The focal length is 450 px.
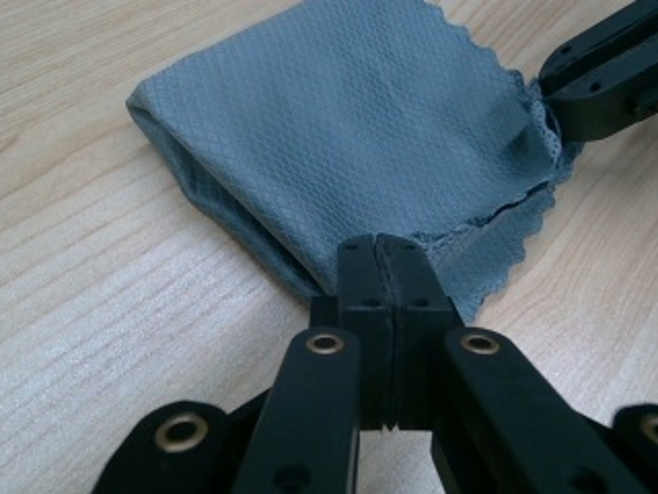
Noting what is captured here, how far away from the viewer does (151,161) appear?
0.139 m

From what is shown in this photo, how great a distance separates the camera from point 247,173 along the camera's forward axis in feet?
0.366

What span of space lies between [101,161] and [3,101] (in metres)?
0.041

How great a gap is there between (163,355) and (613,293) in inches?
5.23

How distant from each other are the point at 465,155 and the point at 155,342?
0.107 m

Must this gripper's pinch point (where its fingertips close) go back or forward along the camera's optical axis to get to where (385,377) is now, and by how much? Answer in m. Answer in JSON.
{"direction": "back", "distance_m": 0.035}

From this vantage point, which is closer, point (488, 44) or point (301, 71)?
point (301, 71)

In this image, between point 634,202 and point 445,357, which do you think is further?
point 634,202

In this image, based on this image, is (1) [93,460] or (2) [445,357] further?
(1) [93,460]

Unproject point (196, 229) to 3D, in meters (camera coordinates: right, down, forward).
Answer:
(-0.038, -0.005, 0.129)

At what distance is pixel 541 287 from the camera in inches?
5.30

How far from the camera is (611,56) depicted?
0.135 meters

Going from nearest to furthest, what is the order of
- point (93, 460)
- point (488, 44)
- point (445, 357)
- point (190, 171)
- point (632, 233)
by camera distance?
point (445, 357)
point (93, 460)
point (190, 171)
point (632, 233)
point (488, 44)

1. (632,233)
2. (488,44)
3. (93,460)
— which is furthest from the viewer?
(488,44)

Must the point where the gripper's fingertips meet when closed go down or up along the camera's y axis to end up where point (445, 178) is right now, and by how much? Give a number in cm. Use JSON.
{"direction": "up", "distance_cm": 2.9}

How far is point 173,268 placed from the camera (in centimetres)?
12.3

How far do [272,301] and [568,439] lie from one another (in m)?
0.082

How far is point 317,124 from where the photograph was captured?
12.9cm

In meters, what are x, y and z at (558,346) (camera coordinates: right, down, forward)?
(0.065, 0.028, 0.126)

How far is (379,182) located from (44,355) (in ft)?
0.316

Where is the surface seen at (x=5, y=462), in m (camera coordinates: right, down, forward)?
(-0.070, 0.047, 0.096)

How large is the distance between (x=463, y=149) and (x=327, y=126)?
46 millimetres

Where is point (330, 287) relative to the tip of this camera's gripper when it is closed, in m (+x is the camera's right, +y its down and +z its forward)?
(-0.010, 0.001, -0.014)

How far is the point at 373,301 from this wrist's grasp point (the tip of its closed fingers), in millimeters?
33

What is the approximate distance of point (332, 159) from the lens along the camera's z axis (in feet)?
0.407

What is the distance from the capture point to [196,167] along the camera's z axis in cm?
12.1

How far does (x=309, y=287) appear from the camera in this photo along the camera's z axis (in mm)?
107
